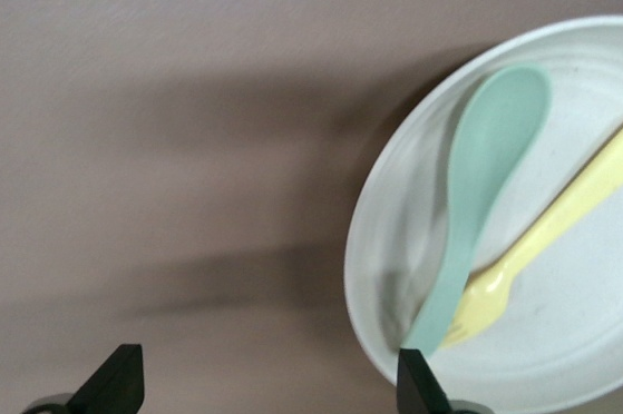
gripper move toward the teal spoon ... 98 mm right, then 100 mm up, then 29 mm forward
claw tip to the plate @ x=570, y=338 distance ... 188 mm
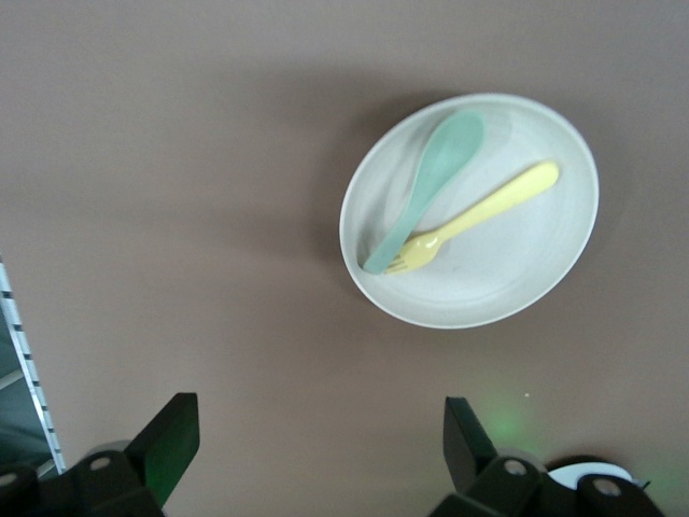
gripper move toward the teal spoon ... 88 mm right, then 138 mm up, then 149 mm forward
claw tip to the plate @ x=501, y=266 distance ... 263 mm
